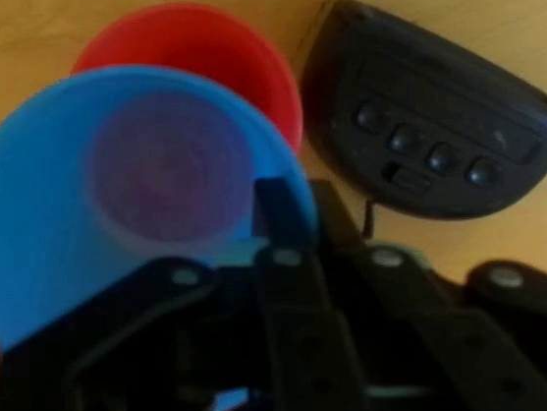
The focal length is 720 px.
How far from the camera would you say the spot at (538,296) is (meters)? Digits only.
0.124
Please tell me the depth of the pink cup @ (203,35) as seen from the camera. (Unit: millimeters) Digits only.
218
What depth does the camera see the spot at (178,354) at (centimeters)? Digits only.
12.0
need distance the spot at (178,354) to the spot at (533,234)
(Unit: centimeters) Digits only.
24.0
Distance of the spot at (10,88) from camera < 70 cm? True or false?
true
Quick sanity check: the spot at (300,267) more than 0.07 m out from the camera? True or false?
true
